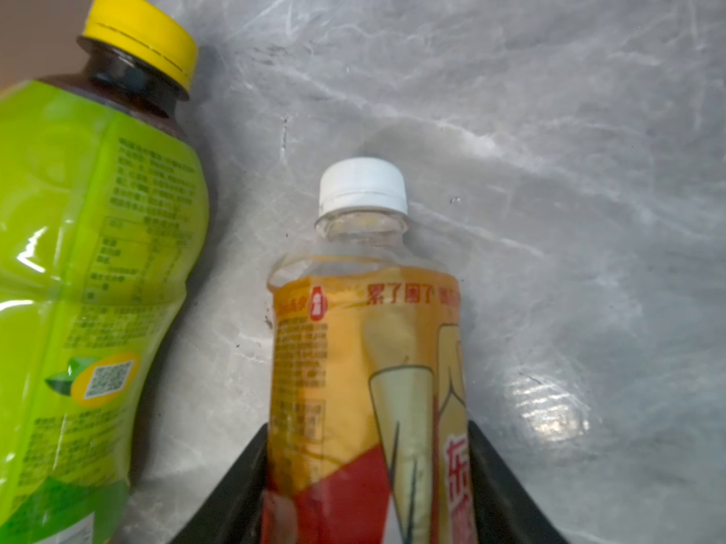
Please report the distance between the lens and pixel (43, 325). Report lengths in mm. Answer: 90 millimetres
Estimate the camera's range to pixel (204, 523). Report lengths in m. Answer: 0.062 metres
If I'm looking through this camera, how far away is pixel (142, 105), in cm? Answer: 10.4 centimetres
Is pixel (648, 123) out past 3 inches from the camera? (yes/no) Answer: Yes
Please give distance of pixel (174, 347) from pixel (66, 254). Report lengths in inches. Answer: 2.7 inches
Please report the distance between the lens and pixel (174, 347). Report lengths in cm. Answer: 14.6 centimetres
